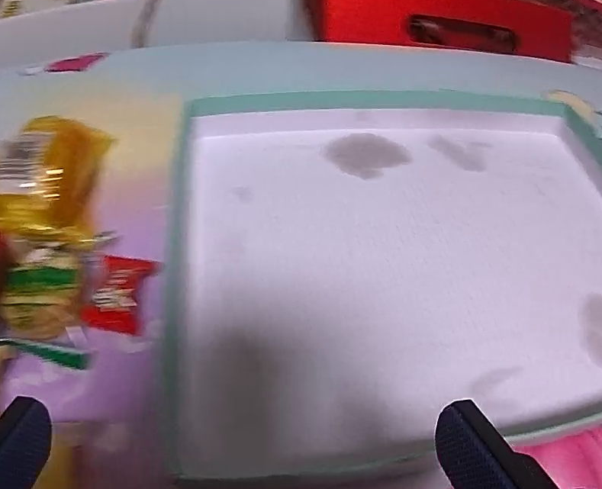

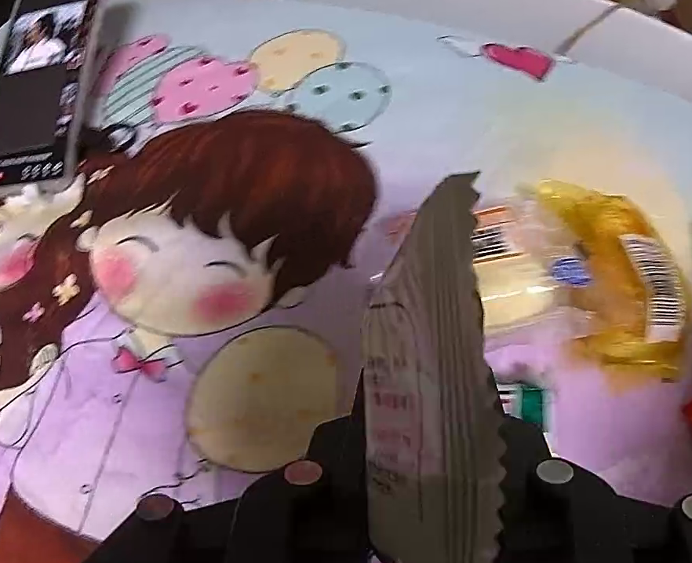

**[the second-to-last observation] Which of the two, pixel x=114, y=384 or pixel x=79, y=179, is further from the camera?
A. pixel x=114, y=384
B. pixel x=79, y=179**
B.

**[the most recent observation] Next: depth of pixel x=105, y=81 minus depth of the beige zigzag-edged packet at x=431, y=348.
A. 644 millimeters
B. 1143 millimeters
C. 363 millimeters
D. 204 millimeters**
D.

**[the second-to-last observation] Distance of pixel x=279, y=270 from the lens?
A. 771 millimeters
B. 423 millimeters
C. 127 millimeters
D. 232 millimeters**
D.

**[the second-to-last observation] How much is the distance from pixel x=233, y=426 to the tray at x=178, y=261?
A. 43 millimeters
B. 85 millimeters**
B.

